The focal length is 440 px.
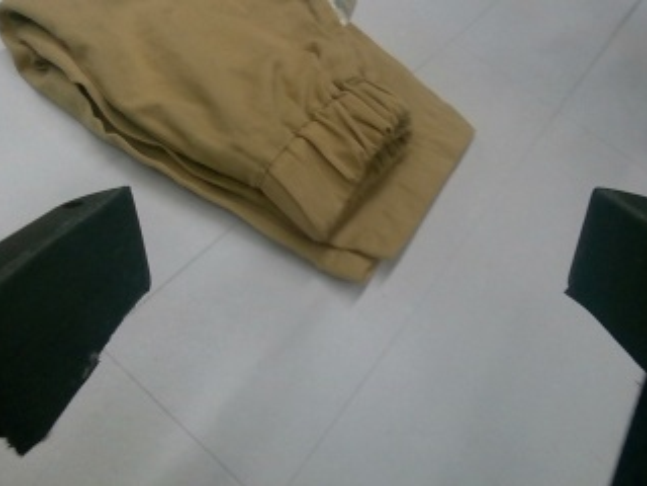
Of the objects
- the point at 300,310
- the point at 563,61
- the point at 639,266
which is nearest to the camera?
the point at 639,266

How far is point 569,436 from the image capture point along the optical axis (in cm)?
19.0

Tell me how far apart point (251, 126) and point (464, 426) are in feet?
0.52

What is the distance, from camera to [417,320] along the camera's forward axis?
0.20 metres

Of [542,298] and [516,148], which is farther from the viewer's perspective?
[516,148]

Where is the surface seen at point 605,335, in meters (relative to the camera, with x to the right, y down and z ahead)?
(0.142, 0.047, 0.220)

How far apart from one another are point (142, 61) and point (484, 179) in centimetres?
19.4

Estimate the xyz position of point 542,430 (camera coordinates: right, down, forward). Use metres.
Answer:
(0.095, 0.081, 0.189)

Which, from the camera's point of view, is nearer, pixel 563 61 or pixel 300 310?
pixel 300 310

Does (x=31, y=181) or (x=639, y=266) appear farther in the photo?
(x=31, y=181)

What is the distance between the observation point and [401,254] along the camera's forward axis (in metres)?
0.22

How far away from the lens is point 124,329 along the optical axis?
0.570ft

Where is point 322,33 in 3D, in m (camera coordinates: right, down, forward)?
(-0.001, -0.121, 0.252)

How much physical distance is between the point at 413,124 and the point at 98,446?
0.22 metres

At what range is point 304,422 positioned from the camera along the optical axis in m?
0.17

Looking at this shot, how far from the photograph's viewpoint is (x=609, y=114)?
311 millimetres

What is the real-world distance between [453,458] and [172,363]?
0.12 m

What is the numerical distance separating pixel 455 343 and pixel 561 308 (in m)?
0.07

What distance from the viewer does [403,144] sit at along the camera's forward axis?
0.779ft

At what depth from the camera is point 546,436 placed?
188 millimetres

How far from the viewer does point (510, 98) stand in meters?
0.30

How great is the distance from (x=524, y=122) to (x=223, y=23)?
19.9 cm

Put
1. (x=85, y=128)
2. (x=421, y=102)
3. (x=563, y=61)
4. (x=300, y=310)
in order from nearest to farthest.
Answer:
(x=300, y=310)
(x=85, y=128)
(x=421, y=102)
(x=563, y=61)
